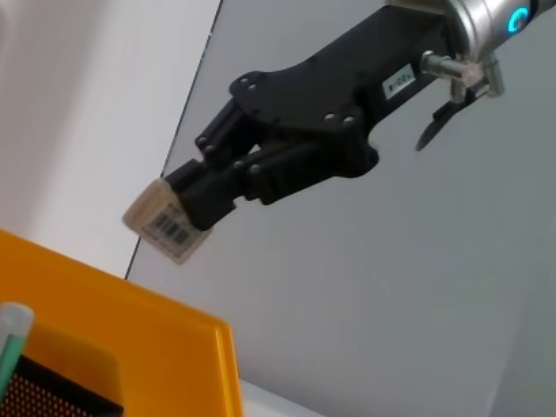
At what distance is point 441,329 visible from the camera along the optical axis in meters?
0.82

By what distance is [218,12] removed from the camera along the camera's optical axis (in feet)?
2.94

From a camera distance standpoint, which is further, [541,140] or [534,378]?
[534,378]

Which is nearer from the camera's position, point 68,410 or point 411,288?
point 68,410

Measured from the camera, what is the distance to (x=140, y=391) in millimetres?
507

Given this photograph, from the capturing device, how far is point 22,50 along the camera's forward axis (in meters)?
0.62

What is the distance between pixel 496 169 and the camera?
2.676ft

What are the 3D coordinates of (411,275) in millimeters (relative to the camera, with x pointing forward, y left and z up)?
(831, -134, -67)

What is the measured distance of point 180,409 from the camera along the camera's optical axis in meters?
0.50

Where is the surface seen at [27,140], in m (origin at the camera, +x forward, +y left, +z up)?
(0.662, 0.195, 0.054)

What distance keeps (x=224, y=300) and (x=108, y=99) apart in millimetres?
254

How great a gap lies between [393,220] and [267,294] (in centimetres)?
15.3

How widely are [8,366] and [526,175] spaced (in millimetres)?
584

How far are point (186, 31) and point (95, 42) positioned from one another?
6.30 inches

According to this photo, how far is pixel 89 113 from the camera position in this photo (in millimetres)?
730

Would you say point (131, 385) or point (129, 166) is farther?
point (129, 166)

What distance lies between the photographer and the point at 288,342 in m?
0.86

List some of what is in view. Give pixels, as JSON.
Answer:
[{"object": "small tan eraser", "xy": [166, 230]}]
